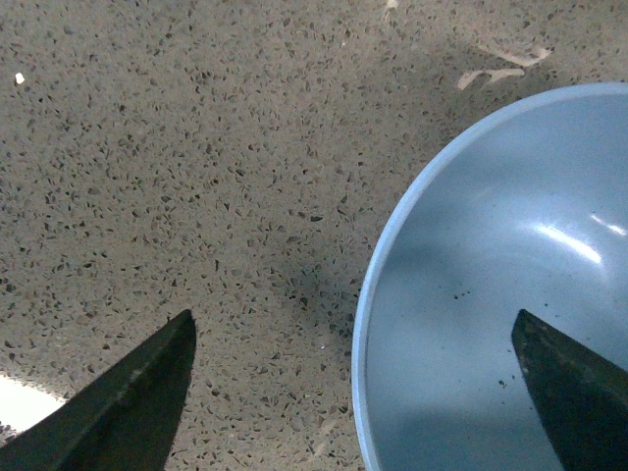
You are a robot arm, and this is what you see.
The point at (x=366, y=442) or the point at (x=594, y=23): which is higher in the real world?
The point at (x=366, y=442)
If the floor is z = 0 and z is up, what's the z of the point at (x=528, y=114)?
Roughly 0.056 m
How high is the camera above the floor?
Roughly 0.136 m
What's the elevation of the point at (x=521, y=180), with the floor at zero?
Roughly 0.020 m
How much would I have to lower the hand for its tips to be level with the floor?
Roughly 0.034 m
